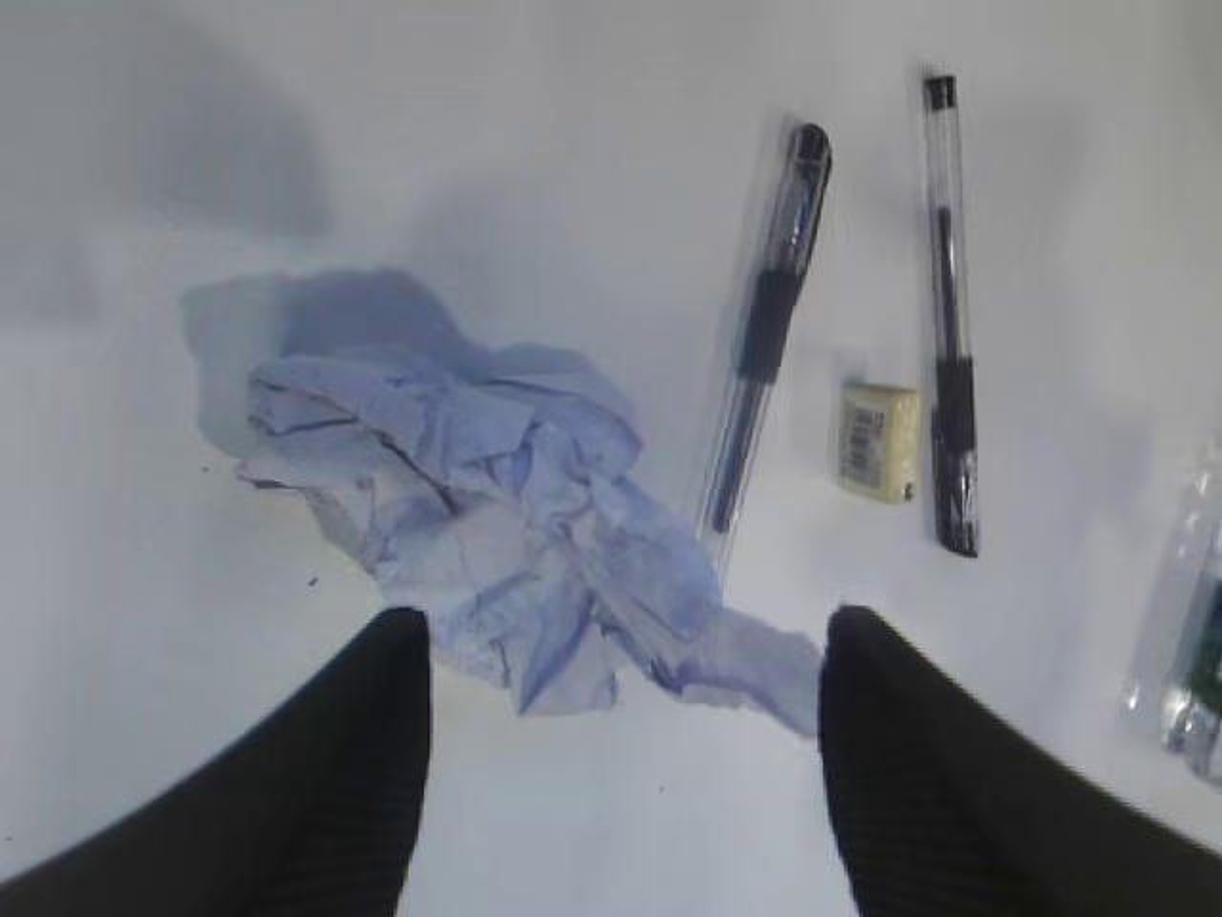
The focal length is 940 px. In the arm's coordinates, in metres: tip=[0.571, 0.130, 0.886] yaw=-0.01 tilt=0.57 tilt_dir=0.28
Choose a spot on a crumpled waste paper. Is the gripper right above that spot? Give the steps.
Crumpled waste paper: at (480, 495)
Spot straight below the gripper: (418, 511)
Offset right in the image ≈ 0.011 m
Offset up in the image ≈ 0.002 m
Image right, in the arm's axes = (cos(yaw), sin(yaw)) = (cos(-0.01), sin(-0.01)) = (1.000, -0.010)
Image up, in the arm's axes = (-sin(yaw), cos(yaw)) = (0.010, 1.000)
Move = offset right × image right + offset up × image up = 0.011 × (1.000, -0.010) + 0.002 × (0.010, 1.000) = (0.011, 0.002) m
Target = tip + move = (0.571, 0.130) + (0.011, 0.002) = (0.582, 0.132) m
Length of the move = √(0.011² + 0.002²) = 0.011 m
Lined up (within 0.02 m)? 0.011 < 0.02, so yes
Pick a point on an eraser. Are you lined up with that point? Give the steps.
Eraser: at (877, 440)
Spot straight below the gripper: (418, 511)
Offset right in the image ≈ 0.139 m
Offset up in the image ≈ -0.004 m
Image right, in the arm's axes = (cos(yaw), sin(yaw)) = (cos(-0.01), sin(-0.01)) = (1.000, -0.010)
Image up, in the arm's axes = (-sin(yaw), cos(yaw)) = (0.010, 1.000)
Move = offset right × image right + offset up × image up = 0.139 × (1.000, -0.010) + (-0.004) × (0.010, 1.000) = (0.139, -0.005) m
Target = tip + move = (0.571, 0.130) + (0.139, -0.005) = (0.710, 0.125) m
Length of the move = √(0.139² + (-0.005)²) = 0.139 m
Lined up (within 0.02 m)? 0.139 ≥ 0.02, so no
